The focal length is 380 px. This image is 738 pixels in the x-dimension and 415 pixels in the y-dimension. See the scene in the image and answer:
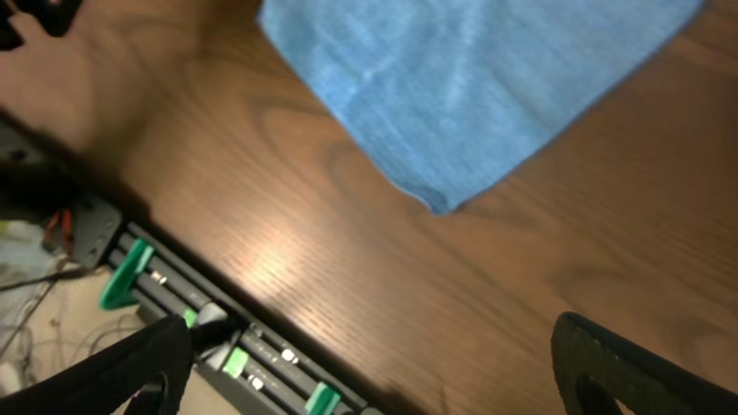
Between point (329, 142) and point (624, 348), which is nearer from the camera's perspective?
point (624, 348)

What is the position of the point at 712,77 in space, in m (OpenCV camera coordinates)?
(0.282, -0.104, 0.302)

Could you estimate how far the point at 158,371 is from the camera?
0.081 metres

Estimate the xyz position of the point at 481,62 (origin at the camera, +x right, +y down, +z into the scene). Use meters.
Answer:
(0.106, -0.130, 0.339)

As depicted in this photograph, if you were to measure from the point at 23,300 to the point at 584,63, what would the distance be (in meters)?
0.623

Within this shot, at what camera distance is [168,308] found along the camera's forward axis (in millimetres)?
365

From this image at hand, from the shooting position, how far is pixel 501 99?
0.333 m

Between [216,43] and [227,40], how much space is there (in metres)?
0.014

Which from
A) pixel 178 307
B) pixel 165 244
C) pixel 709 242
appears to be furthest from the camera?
pixel 165 244

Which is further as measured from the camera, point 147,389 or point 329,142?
point 329,142

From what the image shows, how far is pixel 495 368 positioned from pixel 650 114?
9.86 inches

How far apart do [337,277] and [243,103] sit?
205mm

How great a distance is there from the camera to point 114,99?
425mm

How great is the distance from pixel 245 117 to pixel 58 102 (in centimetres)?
24.9

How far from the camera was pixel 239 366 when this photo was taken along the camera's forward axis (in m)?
0.345

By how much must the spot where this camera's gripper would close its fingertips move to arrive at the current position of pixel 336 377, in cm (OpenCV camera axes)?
(-2.6, 11.7, 23.5)

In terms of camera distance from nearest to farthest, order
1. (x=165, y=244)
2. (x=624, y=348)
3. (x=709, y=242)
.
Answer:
(x=624, y=348) < (x=709, y=242) < (x=165, y=244)

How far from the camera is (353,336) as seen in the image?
1.137ft

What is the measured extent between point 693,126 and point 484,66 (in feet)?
0.573

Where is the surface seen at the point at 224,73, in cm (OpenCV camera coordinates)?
(-15.1, -14.2, 39.8)

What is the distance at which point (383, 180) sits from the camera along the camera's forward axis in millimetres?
353

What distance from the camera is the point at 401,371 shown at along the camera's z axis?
1.098 feet

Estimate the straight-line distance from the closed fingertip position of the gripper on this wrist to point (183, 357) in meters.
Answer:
0.045

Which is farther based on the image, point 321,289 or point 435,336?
point 321,289

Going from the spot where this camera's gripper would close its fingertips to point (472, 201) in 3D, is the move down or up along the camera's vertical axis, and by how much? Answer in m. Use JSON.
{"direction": "up", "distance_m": 0.039}

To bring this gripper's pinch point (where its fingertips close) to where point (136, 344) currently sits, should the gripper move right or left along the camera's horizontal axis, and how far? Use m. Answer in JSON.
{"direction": "left", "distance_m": 0.046}

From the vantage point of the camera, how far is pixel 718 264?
0.291 m
